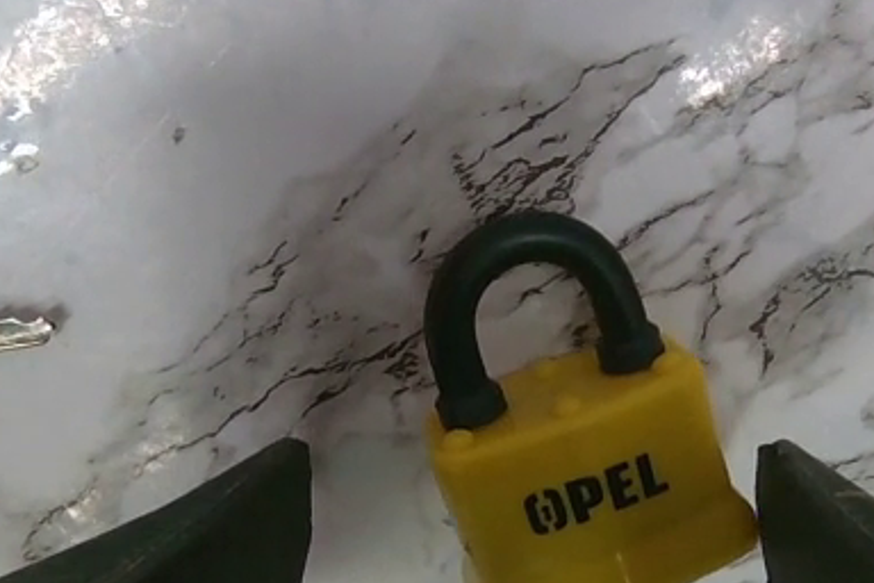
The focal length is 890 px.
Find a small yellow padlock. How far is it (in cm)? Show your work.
Location: (595, 504)
Edge pixels: (432, 462), (705, 391)
Size in the image = √((705 - 432)² + (462 - 391)²) = 282 px
Physical size ≈ 4.3 cm
Distance = focal length · physical size / size in the image = 890 · 4.3 / 282 = 13.6 cm
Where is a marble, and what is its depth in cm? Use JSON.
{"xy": [199, 60], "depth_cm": 12.4}
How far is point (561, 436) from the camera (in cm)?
13.2
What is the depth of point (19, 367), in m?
0.137
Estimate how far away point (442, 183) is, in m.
0.138
